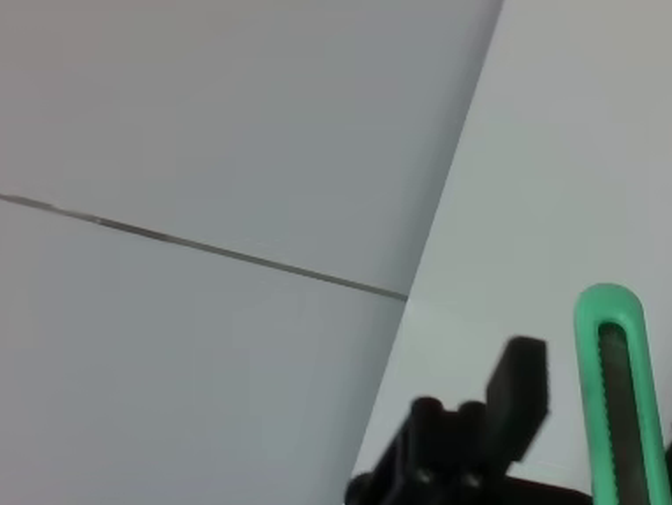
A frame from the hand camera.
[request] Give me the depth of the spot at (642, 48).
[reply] Approx. 55.7 cm.
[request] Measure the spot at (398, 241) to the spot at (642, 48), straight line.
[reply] Approx. 25.3 cm.
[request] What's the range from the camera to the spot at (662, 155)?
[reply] Approx. 51.6 cm.
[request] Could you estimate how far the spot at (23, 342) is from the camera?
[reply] Approx. 69.9 cm.
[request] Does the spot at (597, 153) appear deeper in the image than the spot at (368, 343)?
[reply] No.
